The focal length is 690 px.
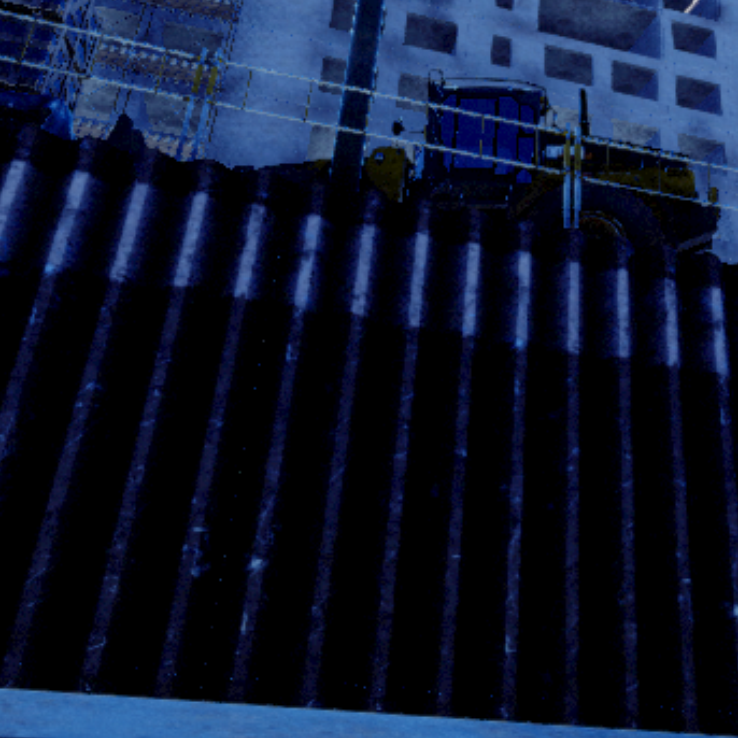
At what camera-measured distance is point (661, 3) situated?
125 ft

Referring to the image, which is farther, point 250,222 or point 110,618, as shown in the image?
point 250,222

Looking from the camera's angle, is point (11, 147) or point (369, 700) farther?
point (11, 147)

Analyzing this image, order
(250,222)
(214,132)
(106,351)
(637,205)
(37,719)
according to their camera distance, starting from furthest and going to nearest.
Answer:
(214,132)
(637,205)
(250,222)
(106,351)
(37,719)

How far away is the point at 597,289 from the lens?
654cm

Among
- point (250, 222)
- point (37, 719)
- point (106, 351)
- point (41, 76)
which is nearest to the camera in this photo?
point (37, 719)

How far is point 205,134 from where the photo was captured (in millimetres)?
29657

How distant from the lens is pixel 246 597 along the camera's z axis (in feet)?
17.7

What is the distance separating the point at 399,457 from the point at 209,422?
1533 millimetres

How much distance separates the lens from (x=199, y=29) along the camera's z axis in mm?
32679

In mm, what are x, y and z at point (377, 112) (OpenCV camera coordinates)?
(483, -13090, 33246)

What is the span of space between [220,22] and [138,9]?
13.0 ft

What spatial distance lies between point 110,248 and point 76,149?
3.23ft

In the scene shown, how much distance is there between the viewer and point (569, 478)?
5.98 m

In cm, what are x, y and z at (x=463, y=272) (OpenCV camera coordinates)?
(88, -93, 623)

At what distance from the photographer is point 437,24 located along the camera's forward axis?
119 ft

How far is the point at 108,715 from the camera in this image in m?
1.39

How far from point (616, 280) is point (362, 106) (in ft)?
10.7

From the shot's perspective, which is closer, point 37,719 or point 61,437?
point 37,719

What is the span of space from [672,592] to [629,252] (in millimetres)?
3051

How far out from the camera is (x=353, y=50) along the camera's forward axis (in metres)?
7.37

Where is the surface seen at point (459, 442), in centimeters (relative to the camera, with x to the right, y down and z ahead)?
(77, 56, 588)

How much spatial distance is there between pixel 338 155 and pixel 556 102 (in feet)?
107
